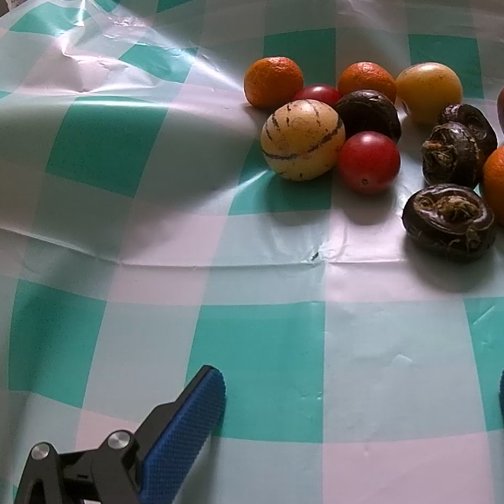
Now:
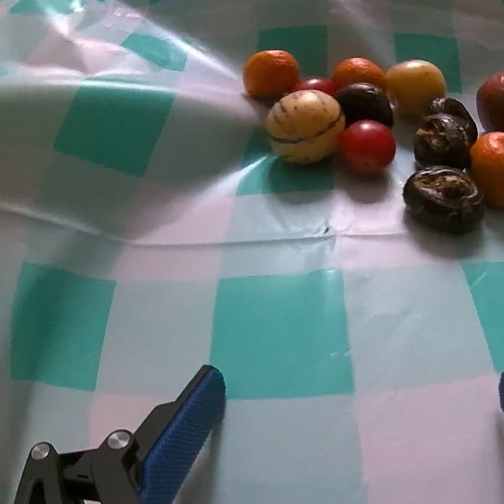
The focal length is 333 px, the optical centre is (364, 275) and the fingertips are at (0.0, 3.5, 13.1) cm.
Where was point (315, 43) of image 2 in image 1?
[323, 47]
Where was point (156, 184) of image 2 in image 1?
[148, 203]
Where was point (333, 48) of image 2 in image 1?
[342, 52]
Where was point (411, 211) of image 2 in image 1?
[410, 236]
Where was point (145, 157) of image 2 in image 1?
[136, 176]
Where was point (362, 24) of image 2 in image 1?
[373, 25]
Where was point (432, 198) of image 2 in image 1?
[432, 222]
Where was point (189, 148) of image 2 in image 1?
[181, 165]
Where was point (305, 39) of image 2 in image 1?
[312, 43]
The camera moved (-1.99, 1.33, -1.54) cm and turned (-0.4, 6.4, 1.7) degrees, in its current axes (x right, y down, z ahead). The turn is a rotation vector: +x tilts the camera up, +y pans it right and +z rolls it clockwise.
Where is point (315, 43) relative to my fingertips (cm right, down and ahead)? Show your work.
Match in image 1: (323, 47)
Lens distortion: significant, but it mostly cancels in the depth
Corrected for the turn = (323, 47) rotated by (0.4, -6.4, -1.7) degrees = (277, 41)
Disparity in x = 277 − 315 = -38 px
Pixels from centre = 277 − 364 = -87 px
Depth = (focal length × move right − pixels from centre × move ahead) ÷ disparity = (333 × (-1.99) − (-87) × (-1.54)) ÷ (-38) = (-662.67 − 133.98) ÷ (-38) = -796.65 ÷ (-38) = 21.0 cm
Right of the camera ≈ -3.7 cm
Down from the camera ≈ -18.0 cm
Offset = (right, down, depth) − fingertips = (-3.7, -18.0, 21.0) − (0.0, 3.5, 13.1) = (-3.7, -21.5, 7.9) cm
Would the fingertips close on that exact spot? no
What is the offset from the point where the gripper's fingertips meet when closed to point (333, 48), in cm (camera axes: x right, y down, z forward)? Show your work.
Match in image 1: (342, 52)
Lens distortion: significant, but it mostly cancels in the depth
Corrected for the turn = (342, 52) rotated by (0.4, -6.4, -1.7) degrees = (297, 47)
Disparity in x = 297 − 333 = -36 px
Pixels from centre = 297 − 364 = -67 px
Depth = (focal length × move right − pixels from centre × move ahead) ÷ disparity = (333 × (-1.99) − (-67) × (-1.54)) ÷ (-36) = (-662.67 − 103.18) ÷ (-36) = -765.85 ÷ (-36) = 21.3 cm
Right of the camera ≈ -2.3 cm
Down from the camera ≈ -17.6 cm
Offset = (right, down, depth) − fingertips = (-2.3, -17.6, 21.3) − (0.0, 3.5, 13.1) = (-2.3, -21.1, 8.2) cm
Would the fingertips close on that exact spot? no
